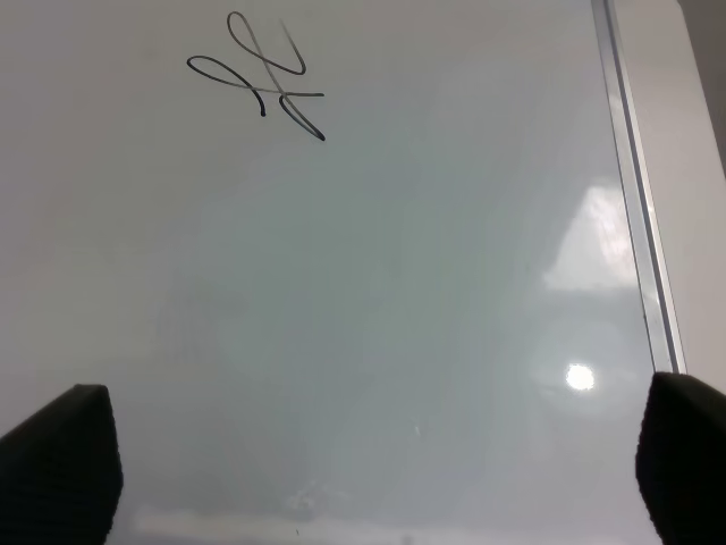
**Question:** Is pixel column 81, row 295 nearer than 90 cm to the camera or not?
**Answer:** Yes

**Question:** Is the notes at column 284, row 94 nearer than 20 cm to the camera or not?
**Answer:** No

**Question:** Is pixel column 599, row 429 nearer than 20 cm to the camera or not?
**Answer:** No

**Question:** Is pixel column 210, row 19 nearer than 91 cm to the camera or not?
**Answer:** Yes

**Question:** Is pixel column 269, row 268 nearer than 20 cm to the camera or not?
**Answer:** No

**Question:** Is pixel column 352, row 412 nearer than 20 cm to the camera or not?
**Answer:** No

